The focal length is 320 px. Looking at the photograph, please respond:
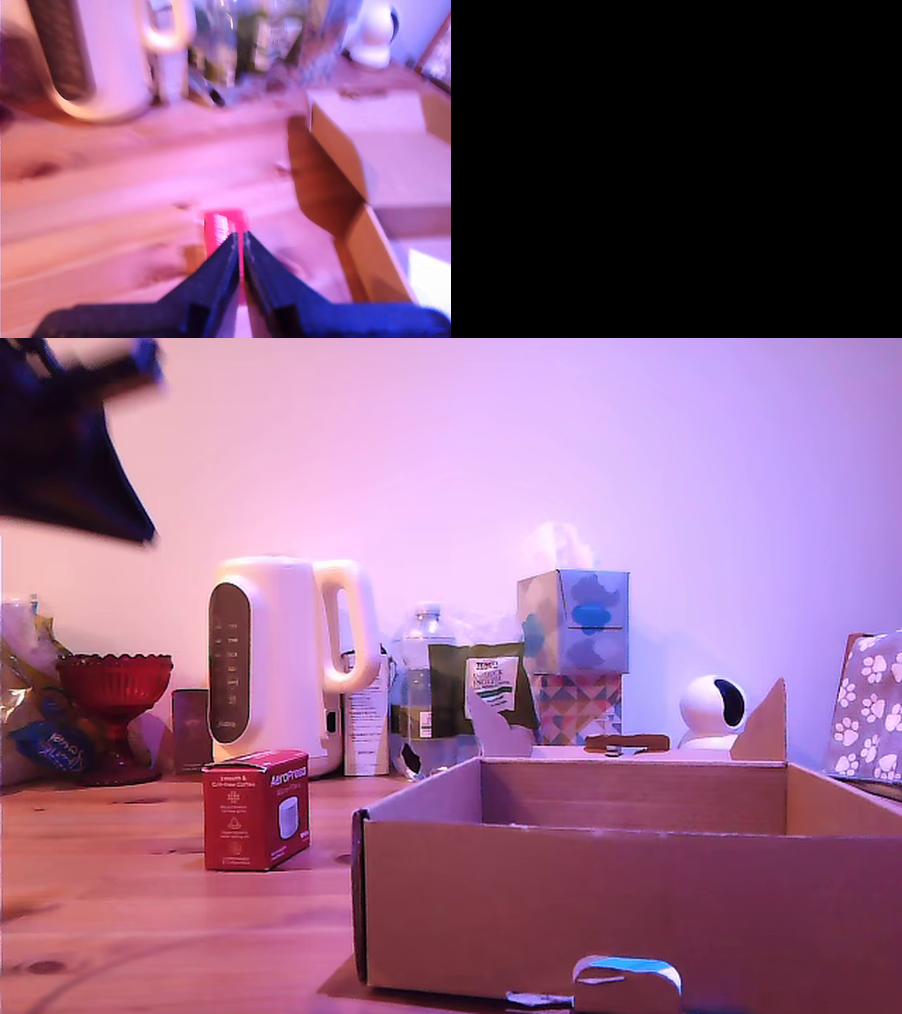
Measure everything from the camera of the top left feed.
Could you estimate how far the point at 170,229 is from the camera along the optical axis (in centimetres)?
36.2

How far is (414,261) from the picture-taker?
0.351m

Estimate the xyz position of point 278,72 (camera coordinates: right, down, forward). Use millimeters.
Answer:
(84, -165, 528)

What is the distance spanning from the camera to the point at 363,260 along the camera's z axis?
32.5cm

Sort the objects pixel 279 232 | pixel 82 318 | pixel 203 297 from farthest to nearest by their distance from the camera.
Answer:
pixel 279 232 > pixel 203 297 > pixel 82 318

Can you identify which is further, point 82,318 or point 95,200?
point 95,200

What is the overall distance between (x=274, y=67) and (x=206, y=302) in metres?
0.484

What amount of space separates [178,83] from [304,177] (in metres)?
0.252

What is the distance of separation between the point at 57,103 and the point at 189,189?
292 millimetres

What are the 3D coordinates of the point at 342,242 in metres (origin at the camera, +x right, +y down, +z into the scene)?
(0.131, 0.081, 0.364)

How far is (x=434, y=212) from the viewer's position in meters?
0.343

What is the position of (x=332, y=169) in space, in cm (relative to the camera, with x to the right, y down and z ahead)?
(14.9, -0.3, 45.1)

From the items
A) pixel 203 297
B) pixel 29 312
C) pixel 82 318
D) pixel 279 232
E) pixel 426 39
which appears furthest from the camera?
pixel 426 39

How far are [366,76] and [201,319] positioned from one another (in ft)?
2.317

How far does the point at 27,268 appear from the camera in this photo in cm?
32.0

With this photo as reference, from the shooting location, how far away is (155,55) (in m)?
0.439

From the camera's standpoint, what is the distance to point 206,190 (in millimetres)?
407

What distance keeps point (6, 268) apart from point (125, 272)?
0.387 ft

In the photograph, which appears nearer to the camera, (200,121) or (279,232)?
(279,232)

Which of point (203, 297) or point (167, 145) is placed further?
point (167, 145)

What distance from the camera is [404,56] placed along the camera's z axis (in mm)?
737

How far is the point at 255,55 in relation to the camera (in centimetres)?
46.1

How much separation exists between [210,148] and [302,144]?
0.462 ft
